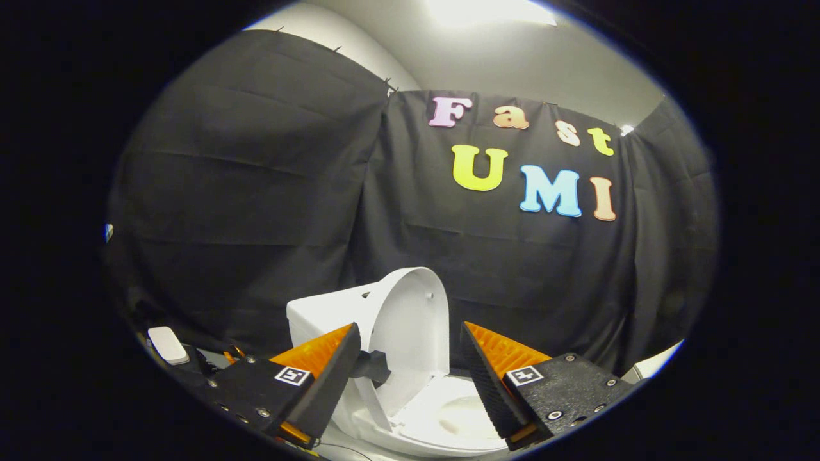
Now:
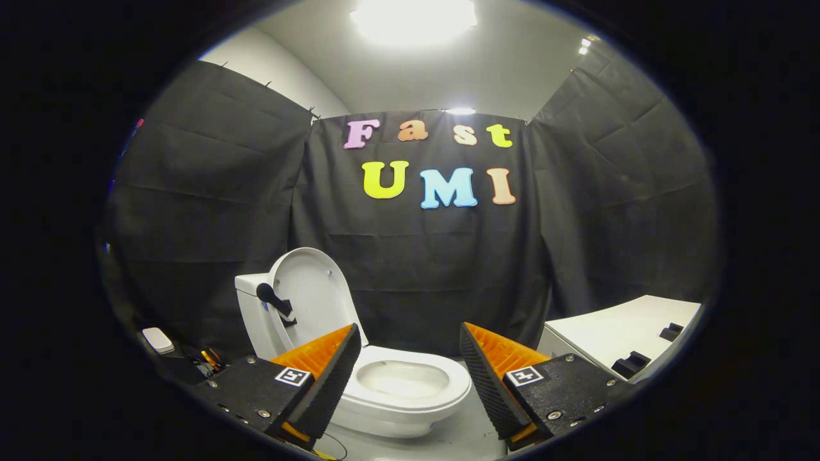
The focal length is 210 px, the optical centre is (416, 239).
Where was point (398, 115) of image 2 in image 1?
[491, 98]
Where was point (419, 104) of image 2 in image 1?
[500, 91]
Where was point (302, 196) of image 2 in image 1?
[376, 173]
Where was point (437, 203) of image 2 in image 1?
[538, 207]
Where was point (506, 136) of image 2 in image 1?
[607, 142]
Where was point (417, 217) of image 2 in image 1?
[513, 219]
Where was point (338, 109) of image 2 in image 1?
[415, 87]
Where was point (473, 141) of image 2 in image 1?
[576, 141]
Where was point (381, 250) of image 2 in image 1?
[467, 251]
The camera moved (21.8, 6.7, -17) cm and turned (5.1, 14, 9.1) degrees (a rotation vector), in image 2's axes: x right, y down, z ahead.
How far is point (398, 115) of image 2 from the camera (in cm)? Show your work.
In image 1: (491, 98)
Lens distortion: too large to triangulate
Depth by eye ≈ 144.8 cm
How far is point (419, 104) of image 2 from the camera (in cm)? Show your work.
In image 1: (500, 91)
Lens distortion: too large to triangulate
Depth by eye ≈ 281.0 cm
